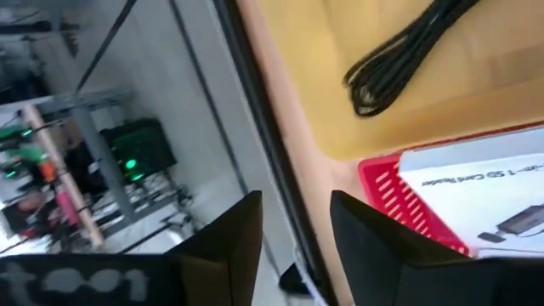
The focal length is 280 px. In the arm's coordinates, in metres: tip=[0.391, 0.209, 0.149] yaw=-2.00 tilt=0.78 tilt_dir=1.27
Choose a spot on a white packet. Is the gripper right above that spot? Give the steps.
White packet: pixel (484, 187)
Going straight down, the gripper lands at: (396, 140)
Gap right in the image ~ 0.049 m
Gap up in the image ~ -0.012 m
Image right, in the arm's axes = (cos(yaw), sin(yaw)) = (cos(-2.00), sin(-2.00)) = (-0.416, -0.909)
Image up, in the arm's axes = (-sin(yaw), cos(yaw)) = (0.909, -0.416)
Move = gap right * image right + gap up * image up = 0.049 * (-0.416, -0.909) + (-0.012) * (0.909, -0.416) = (-0.031, -0.040) m
Goal = tip + move = (0.391, 0.209) + (-0.031, -0.040) = (0.360, 0.169) m
Length of the move = sqrt((-0.031)**2 + (-0.040)**2) = 0.051 m
Lined up (within 0.02 m)? 0.051 >= 0.02, so no
